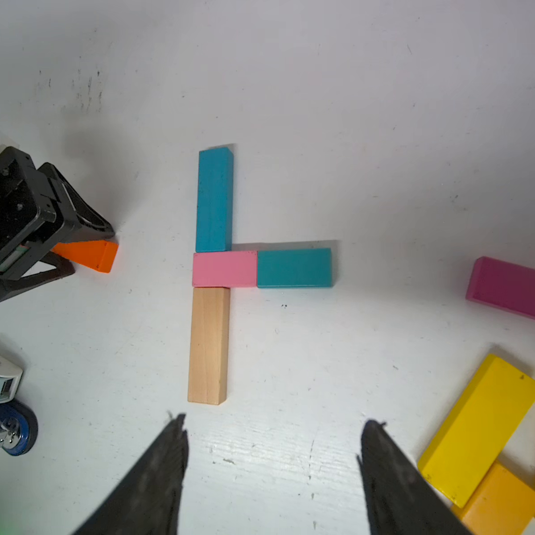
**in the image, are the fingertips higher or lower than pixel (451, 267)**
The fingertips are lower in the image.

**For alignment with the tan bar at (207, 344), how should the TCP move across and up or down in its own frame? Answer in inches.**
Go 2.1in left and 3.0in down.

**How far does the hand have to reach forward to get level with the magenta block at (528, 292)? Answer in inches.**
4.3in along the approach axis.

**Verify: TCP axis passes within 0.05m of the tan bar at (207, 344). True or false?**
false

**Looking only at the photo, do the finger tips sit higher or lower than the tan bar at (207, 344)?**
In the photo, the finger tips appear lower than the tan bar at (207, 344).

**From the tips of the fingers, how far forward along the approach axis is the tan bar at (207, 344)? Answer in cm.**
13.4cm or so.

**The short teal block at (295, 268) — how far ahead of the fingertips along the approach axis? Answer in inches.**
The short teal block at (295, 268): 5.9in.

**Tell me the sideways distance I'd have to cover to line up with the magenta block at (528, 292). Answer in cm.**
For the magenta block at (528, 292): 16.7cm right.

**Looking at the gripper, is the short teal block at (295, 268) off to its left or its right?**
The answer is right.

